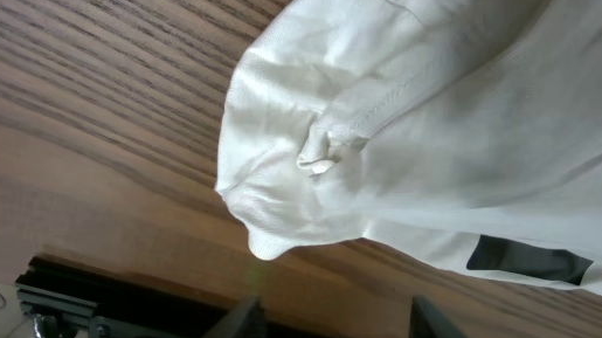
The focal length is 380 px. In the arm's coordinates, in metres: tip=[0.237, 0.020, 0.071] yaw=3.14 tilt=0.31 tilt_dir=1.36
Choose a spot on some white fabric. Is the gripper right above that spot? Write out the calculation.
White fabric: at (454, 108)
Going straight down, the gripper lands at: (349, 147)
Offset right in the image ~ 0.037 m
Offset up in the image ~ 0.017 m
Image right, in the arm's axes = (cos(yaw), sin(yaw)) = (cos(3.14), sin(3.14)) = (-1.000, 0.002)
Image up, in the arm's axes = (-sin(yaw), cos(yaw)) = (-0.002, -1.000)
Move = offset right * image right + offset up * image up = 0.037 * (-1.000, 0.002) + 0.017 * (-0.002, -1.000) = (-0.037, -0.017) m
New position = tip + move = (0.237, 0.020) + (-0.037, -0.017) = (0.200, 0.003) m
Length of the move = sqrt((-0.037)**2 + (-0.017)**2) = 0.041 m
Lined up (within 0.02 m)? 0.041 >= 0.02, so no
